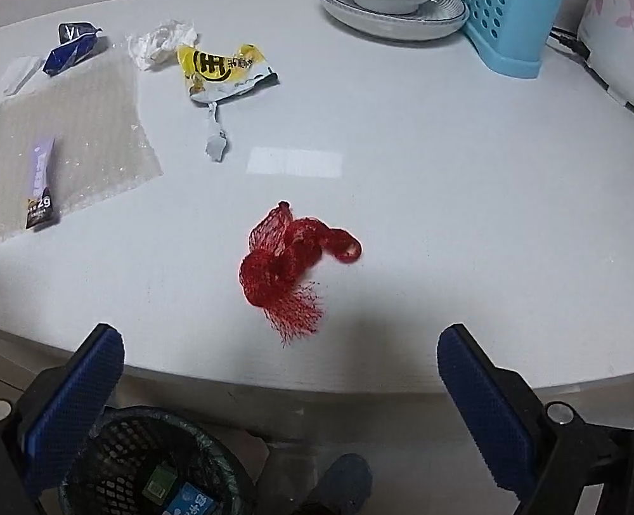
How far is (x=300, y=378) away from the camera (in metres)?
0.21

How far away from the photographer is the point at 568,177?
0.30m

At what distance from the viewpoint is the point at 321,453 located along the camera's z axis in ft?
2.96

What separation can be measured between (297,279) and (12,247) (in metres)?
0.23

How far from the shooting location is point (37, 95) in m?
0.34

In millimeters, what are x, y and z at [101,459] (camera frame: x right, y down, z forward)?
(-330, 332, 493)

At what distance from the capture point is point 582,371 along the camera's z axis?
210mm

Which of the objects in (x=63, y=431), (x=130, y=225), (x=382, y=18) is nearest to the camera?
(x=63, y=431)

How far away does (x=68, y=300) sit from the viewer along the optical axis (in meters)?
0.22

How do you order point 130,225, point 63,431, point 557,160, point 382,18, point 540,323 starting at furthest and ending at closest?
point 382,18 → point 557,160 → point 130,225 → point 540,323 → point 63,431

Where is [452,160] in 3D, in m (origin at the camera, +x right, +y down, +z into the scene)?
(0.111, -0.076, 0.297)

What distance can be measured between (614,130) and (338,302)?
0.39m

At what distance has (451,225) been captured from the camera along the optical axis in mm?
264

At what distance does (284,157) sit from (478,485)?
3.264 ft

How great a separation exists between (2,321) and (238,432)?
0.61 meters

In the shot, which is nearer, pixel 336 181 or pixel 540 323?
pixel 540 323

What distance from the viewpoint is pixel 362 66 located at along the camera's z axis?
14.23 inches

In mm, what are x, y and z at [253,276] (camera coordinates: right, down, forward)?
(-36, 11, 223)

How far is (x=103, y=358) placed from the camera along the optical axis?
0.292 feet

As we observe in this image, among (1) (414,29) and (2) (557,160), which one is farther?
(1) (414,29)

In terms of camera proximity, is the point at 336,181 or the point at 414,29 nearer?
the point at 336,181

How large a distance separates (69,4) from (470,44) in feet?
2.13

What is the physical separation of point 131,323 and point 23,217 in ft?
0.49
